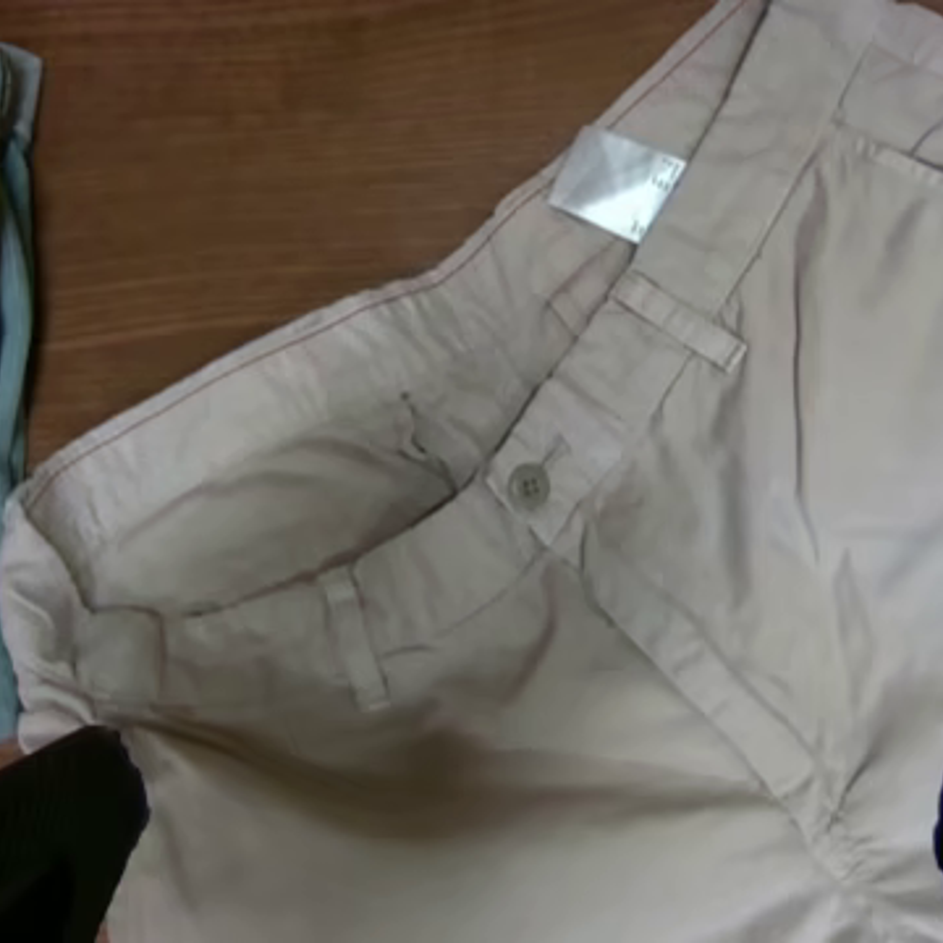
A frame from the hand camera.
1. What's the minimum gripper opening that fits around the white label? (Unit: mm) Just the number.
41
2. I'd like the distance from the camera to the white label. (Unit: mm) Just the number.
336
